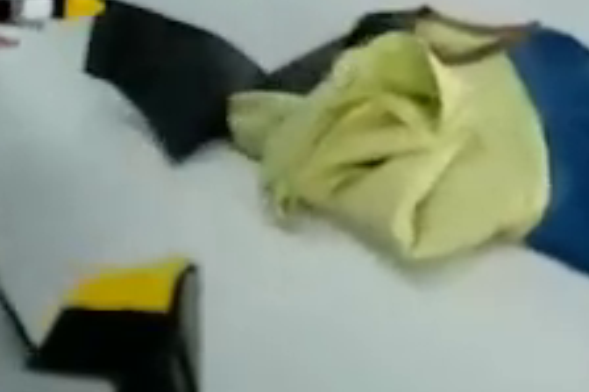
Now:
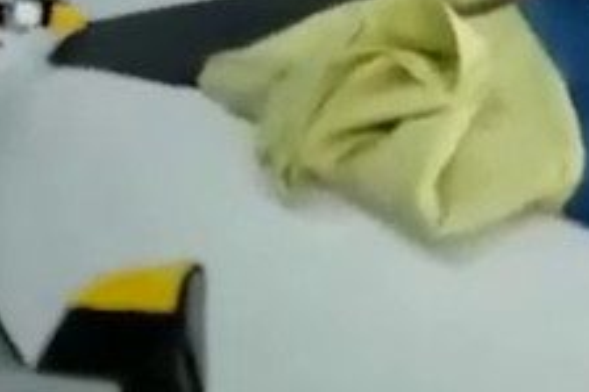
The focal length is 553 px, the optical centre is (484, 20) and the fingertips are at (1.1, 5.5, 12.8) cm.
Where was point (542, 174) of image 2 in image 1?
[509, 207]
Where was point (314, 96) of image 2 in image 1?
[310, 135]
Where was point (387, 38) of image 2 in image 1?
[380, 83]
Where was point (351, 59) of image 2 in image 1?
[344, 103]
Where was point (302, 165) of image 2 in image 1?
[298, 196]
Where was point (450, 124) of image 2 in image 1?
[431, 162]
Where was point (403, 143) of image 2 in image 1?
[387, 178]
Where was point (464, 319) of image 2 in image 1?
[429, 335]
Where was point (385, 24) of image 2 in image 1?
[378, 72]
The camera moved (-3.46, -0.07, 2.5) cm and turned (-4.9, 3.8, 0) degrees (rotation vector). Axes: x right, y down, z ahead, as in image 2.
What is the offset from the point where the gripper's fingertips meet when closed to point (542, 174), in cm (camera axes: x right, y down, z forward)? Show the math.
In image 1: (509, 207)
Lens distortion: small
With the camera's turn undone = (509, 207) rotated by (4.9, -3.8, 0) degrees = (472, 156)
Parallax in x = 472 - 542 = -70 px
Pixels from centre = 472 - 484 = -12 px
Depth = (focal length * move right - pixels from centre * move ahead) / parallax = (553 * (-3.46) - (-12) * 2.5) / (-70) = (-1913.38 - (-30)) / (-70) = -1883.38 / (-70) = 26.9 cm
Right of the camera: about 2.9 cm
Down from the camera: about 7.7 cm
Offset = (right, down, depth) - fingertips = (2.9, 7.7, 26.9) - (1.1, 5.5, 12.8) = (1.8, 2.2, 14.1) cm
Between the fingers? no
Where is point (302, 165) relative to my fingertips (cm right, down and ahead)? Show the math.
In image 1: (298, 196)
Lens distortion: too large to triangulate
Depth by eye: about 29.7 cm
Right of the camera: about -10.4 cm
Down from the camera: about 8.3 cm
Offset = (right, down, depth) - fingertips = (-10.4, 8.3, 29.7) - (1.1, 5.5, 12.8) = (-11.5, 2.8, 16.9) cm
Between the fingers? no
